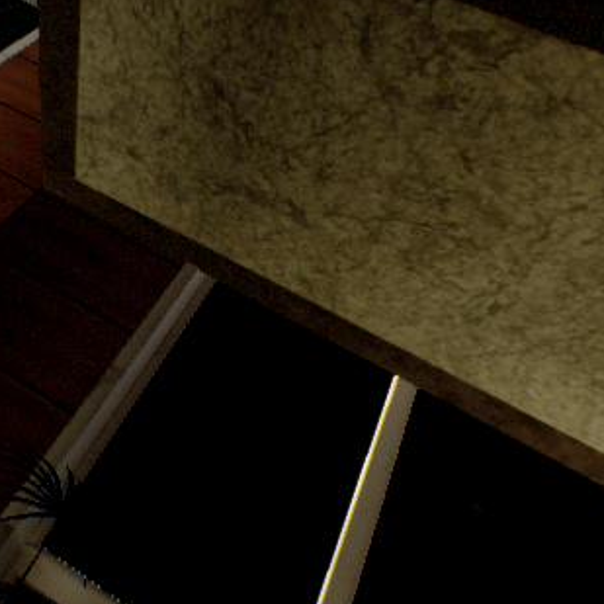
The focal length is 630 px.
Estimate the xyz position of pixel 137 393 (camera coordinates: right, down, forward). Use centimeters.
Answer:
(-82, 45, 311)

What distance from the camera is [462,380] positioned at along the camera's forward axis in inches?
129

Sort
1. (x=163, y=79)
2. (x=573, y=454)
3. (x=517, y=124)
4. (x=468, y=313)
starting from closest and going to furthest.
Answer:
(x=517, y=124), (x=163, y=79), (x=468, y=313), (x=573, y=454)

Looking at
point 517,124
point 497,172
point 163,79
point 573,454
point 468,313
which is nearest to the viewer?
point 517,124

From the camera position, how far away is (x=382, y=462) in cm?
328

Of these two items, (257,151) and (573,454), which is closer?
(257,151)

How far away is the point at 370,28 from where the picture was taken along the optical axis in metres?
2.13

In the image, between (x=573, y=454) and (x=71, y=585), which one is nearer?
(x=71, y=585)

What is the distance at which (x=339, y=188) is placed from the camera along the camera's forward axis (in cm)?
269

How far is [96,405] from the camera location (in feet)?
9.24

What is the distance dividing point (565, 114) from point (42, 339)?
2.38 metres

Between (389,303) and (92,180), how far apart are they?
1668 mm

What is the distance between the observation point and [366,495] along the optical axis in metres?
3.16

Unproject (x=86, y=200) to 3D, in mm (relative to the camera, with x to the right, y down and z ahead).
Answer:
(-1224, -575, 3374)

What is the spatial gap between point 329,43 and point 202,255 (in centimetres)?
146

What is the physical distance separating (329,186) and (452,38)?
0.82 m

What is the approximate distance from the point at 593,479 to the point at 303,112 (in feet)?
7.40

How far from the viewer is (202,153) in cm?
281

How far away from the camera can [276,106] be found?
8.18 feet

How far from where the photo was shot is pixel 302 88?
239 cm

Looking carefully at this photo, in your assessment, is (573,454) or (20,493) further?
(573,454)

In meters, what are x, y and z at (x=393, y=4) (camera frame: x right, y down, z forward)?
(0.30, -0.99, 2.05)

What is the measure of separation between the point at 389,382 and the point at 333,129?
1.62m
